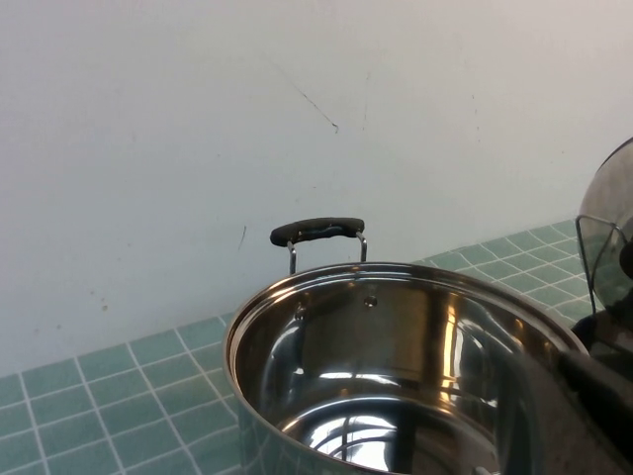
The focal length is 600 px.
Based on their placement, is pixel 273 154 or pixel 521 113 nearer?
pixel 273 154

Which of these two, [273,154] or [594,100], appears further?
[594,100]

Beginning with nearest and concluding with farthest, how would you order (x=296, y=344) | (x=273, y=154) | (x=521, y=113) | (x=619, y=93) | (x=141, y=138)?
(x=296, y=344), (x=141, y=138), (x=273, y=154), (x=521, y=113), (x=619, y=93)

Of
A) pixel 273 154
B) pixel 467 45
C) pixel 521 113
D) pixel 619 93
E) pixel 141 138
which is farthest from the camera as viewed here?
pixel 619 93

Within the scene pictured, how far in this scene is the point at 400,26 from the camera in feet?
2.223

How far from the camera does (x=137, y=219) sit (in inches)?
23.57

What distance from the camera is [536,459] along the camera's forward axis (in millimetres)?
78

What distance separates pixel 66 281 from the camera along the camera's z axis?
585mm

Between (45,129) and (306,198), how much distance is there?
0.291 m

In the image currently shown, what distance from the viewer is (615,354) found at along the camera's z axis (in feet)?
2.072

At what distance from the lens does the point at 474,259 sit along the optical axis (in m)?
0.853

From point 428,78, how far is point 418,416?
0.415m

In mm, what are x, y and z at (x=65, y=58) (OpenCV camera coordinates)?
(-209, -158, 509)

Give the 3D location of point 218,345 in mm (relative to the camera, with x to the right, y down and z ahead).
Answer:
(-102, 108, 643)

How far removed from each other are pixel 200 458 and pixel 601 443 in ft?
1.494

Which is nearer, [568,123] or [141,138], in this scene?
[141,138]

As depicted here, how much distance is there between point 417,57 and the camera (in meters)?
0.709

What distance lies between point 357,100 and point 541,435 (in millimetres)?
635

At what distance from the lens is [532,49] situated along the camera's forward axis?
2.652ft

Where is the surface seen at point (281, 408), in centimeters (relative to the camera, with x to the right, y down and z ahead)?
(-2.5, 12.9, 47.5)

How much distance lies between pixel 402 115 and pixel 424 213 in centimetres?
15.2

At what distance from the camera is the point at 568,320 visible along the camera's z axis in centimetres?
70.1

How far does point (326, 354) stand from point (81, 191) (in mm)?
274
